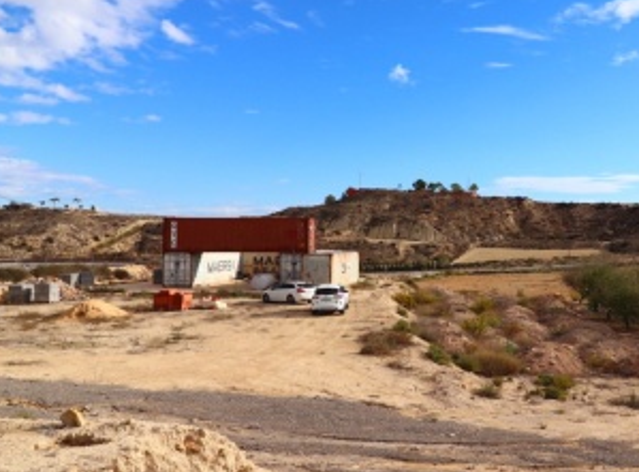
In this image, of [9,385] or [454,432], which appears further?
[9,385]

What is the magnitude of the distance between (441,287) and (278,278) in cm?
1410

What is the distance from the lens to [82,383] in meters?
26.2

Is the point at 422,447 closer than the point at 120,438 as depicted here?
No

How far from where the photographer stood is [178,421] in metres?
20.2

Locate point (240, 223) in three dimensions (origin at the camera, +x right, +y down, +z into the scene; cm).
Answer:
(-562, -89, 5833)

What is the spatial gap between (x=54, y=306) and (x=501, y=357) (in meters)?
25.6

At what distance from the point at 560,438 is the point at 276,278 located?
3720 cm

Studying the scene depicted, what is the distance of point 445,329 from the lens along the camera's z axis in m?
37.7

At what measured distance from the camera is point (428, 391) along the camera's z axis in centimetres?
2706

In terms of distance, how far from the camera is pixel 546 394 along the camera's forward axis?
26683mm

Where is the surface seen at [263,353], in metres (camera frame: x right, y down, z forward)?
(-2.18, 5.03, 32.68)

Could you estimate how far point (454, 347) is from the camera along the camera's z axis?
34337mm

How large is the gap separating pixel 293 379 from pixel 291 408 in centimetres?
461

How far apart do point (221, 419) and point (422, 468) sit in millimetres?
6706

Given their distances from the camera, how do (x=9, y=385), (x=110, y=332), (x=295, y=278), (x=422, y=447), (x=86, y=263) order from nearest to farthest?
(x=422, y=447), (x=9, y=385), (x=110, y=332), (x=295, y=278), (x=86, y=263)

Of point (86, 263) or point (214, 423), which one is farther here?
point (86, 263)

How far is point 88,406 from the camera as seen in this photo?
2176 cm

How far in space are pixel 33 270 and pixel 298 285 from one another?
29.0 metres

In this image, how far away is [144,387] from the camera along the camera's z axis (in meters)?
25.9

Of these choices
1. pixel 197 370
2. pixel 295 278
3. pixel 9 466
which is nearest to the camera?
pixel 9 466

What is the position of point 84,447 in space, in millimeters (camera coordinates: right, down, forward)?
(-3402, 3174, 12007)

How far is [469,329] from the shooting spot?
38678mm
